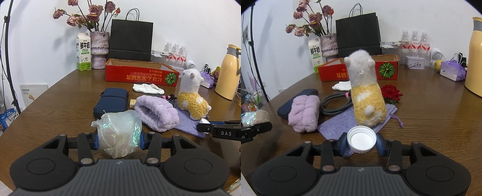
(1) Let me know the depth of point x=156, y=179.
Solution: I'd say 4.3 cm.
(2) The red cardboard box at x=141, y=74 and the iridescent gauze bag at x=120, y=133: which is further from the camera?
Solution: The red cardboard box is farther.
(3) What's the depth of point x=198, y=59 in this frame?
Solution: Around 71.7 cm.
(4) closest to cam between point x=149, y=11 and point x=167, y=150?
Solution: The closer one is point x=167, y=150.
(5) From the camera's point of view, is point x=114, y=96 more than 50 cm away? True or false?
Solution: False
